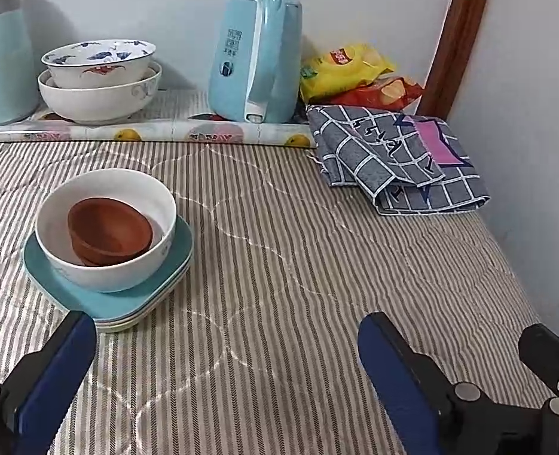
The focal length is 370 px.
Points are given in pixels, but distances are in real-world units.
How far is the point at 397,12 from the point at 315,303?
23.87 inches

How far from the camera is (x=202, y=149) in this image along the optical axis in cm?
50.1

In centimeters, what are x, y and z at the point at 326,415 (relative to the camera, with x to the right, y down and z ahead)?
(4.2, 15.3, 27.3)

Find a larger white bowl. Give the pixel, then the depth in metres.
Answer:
[98,102], 0.423 metres

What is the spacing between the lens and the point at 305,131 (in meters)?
0.53

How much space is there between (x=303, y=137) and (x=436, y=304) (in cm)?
29.9

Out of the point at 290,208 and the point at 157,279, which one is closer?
the point at 157,279

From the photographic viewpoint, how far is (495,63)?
1.921ft

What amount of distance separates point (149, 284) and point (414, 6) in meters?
0.71

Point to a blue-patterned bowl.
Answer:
(98, 57)

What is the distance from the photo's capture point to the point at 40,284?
25.7 centimetres

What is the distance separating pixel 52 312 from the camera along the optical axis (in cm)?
27.8

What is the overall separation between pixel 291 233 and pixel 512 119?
50.4 centimetres

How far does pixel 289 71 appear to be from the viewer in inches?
20.58

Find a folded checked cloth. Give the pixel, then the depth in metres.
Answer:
[400, 160], 0.519 metres

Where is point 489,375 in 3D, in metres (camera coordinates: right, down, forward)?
(0.231, 0.157, 0.327)

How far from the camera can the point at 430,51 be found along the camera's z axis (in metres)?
0.70

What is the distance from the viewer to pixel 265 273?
369 millimetres

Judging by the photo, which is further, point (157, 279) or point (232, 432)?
point (157, 279)

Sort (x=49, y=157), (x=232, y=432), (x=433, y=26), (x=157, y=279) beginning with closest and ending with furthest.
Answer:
(x=232, y=432)
(x=157, y=279)
(x=49, y=157)
(x=433, y=26)

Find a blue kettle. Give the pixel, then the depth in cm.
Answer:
[257, 57], 43.5 cm
